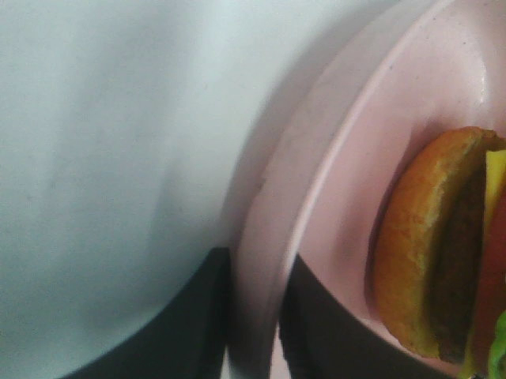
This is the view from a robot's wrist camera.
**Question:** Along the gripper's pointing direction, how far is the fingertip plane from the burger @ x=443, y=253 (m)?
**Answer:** 0.02 m

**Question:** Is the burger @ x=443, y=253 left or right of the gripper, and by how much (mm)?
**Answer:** 68 mm to the right

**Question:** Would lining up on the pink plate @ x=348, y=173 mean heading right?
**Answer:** yes

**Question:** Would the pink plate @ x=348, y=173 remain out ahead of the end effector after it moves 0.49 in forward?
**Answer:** yes

